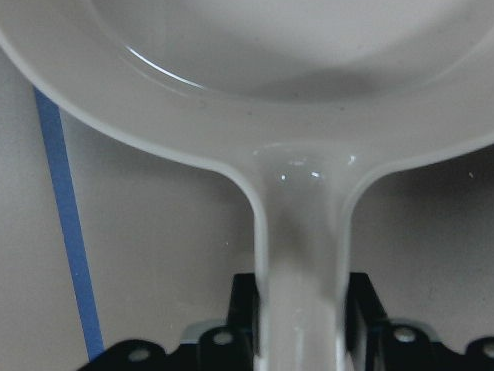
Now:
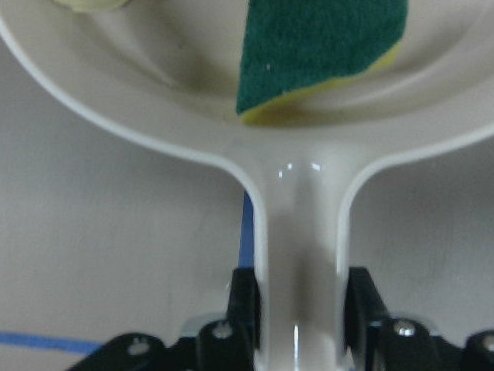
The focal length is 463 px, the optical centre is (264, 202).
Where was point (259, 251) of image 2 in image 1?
moved
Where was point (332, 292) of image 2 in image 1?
moved
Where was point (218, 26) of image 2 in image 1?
out of view
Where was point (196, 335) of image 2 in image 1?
on the gripper
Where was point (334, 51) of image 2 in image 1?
out of view
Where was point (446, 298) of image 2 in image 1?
out of view
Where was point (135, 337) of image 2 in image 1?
on the gripper
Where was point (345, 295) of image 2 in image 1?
moved
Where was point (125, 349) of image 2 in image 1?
on the gripper
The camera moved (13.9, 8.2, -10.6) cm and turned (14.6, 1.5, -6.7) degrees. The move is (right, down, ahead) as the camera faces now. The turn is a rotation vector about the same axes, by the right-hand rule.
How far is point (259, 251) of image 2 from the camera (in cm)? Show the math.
In image 1: it moved, so can't triangulate
Depth ≈ 14.9 cm
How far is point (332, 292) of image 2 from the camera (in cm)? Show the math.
In image 1: it moved, so can't triangulate
Depth ≈ 14.6 cm
